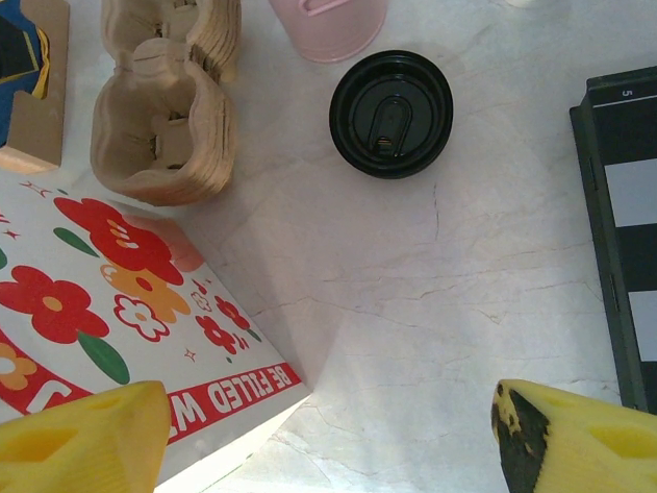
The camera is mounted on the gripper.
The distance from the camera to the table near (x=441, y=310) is 30.9 cm.
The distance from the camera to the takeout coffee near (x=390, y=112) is 31.5 cm.
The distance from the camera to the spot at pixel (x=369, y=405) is 31.1 cm.
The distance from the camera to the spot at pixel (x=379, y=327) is 31.9 cm.
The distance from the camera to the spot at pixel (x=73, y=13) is 47.3 cm.
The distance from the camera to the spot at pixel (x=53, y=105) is 43.6 cm.
